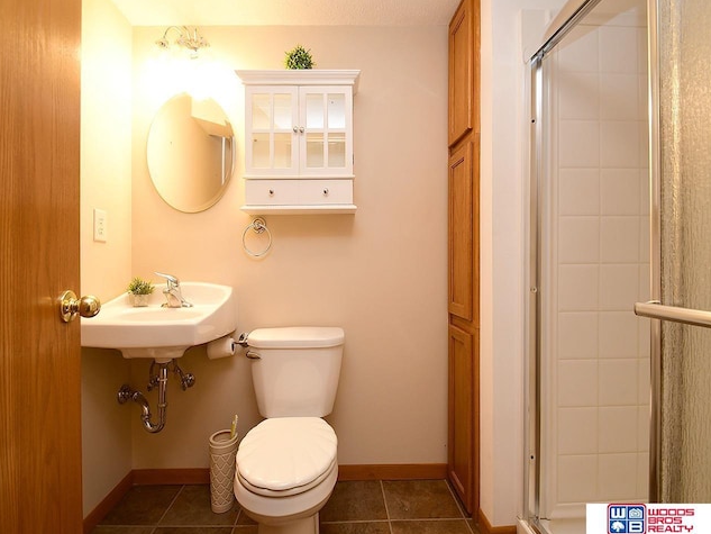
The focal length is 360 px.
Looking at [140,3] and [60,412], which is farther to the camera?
[140,3]

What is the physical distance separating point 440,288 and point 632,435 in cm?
88

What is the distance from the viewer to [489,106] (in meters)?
1.29

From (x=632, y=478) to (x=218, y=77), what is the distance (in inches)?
91.5

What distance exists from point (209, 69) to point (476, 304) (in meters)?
1.60

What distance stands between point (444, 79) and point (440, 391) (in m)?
1.49

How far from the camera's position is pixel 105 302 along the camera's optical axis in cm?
150

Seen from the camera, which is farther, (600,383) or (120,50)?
(120,50)

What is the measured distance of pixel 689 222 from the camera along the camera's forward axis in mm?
728

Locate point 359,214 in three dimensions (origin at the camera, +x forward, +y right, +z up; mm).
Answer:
(1709, 22, 252)

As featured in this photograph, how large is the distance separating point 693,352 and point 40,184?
1.35 m

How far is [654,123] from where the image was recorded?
2.51 ft

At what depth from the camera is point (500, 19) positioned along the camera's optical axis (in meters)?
1.25

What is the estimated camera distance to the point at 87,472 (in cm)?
136

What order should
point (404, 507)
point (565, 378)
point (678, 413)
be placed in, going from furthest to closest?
point (404, 507) > point (565, 378) > point (678, 413)

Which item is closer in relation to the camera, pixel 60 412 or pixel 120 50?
pixel 60 412

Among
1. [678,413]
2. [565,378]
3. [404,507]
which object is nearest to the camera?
[678,413]

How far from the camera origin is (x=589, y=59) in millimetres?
1234

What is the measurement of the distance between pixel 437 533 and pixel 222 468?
0.90 metres

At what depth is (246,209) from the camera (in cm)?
157

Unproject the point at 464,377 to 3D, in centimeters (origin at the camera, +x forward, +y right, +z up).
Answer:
(149, 46, -46)

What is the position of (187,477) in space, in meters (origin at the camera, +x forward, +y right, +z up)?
(1.67, -0.79, -0.98)

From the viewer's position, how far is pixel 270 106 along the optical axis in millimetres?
1546
